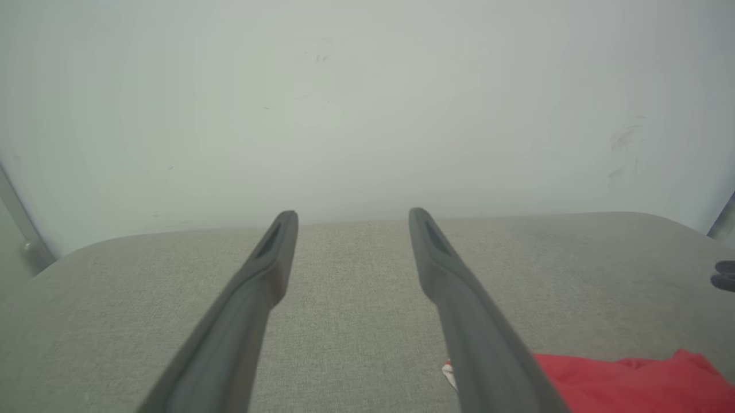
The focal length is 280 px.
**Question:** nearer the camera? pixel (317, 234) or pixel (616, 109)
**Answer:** pixel (317, 234)

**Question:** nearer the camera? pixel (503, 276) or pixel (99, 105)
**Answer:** pixel (503, 276)

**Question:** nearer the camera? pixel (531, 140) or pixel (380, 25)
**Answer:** pixel (380, 25)

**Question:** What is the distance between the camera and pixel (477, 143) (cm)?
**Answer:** 63.1

